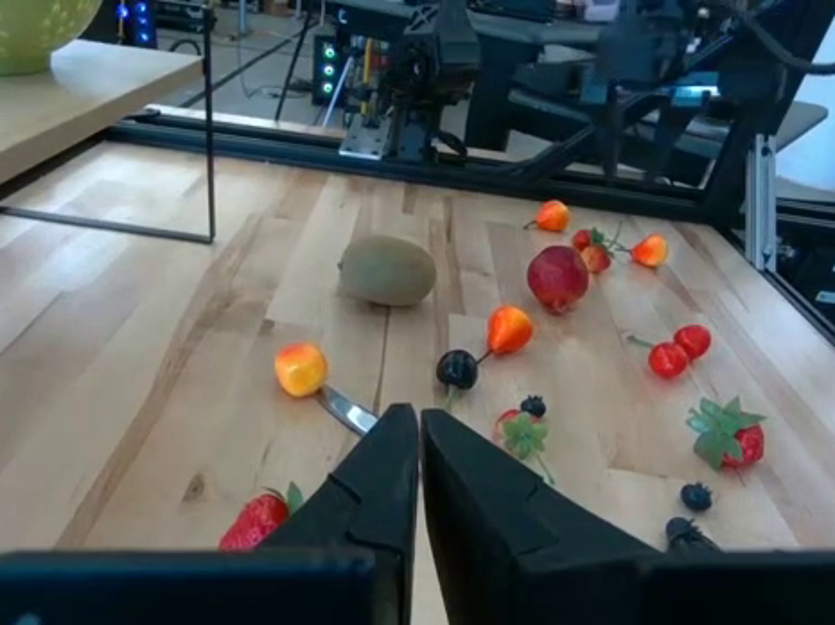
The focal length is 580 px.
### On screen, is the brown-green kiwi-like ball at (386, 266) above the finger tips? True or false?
True.

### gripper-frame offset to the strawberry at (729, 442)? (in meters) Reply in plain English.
Measured from the fingertips in the gripper's own frame, the strawberry at (729, 442) lies 0.194 meters right, 0.116 meters down and 0.188 meters forward.

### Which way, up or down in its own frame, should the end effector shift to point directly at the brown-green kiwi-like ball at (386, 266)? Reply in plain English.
To aim directly at the brown-green kiwi-like ball at (386, 266), the end effector must shift, in its own frame, down.

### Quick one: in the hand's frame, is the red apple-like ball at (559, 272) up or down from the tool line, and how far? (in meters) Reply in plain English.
The TCP, moving up or down in the gripper's frame to center on the red apple-like ball at (559, 272), needs to go 0.056 meters down.

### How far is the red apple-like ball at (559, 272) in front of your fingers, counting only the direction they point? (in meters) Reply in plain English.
The red apple-like ball at (559, 272) lies ahead of the gripper tips, along the gripper axis, by 0.341 meters.

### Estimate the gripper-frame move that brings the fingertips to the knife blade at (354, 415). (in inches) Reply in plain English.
In the gripper's own frame, the offset from the fingertips to the knife blade at (354, 415) is 0.7 inches left, 4.1 inches down and 7.8 inches forward.

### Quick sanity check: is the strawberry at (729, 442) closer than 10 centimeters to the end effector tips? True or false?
false

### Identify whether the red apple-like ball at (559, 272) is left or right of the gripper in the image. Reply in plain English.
Measured against the claw, the red apple-like ball at (559, 272) lies right.

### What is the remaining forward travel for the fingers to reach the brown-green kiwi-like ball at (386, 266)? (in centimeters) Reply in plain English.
The approach depth from the fingertips to the brown-green kiwi-like ball at (386, 266) is about 31.6 centimeters.

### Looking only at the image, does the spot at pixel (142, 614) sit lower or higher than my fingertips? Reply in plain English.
The spot at pixel (142, 614) is lower in the image.

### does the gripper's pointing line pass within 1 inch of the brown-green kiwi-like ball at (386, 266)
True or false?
false

